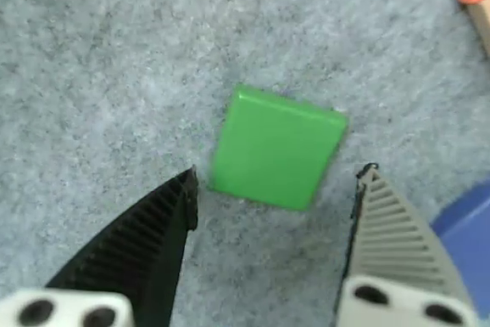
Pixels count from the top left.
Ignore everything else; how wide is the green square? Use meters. It measures about 0.034 metres.
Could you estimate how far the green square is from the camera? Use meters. 0.117 metres from the camera.
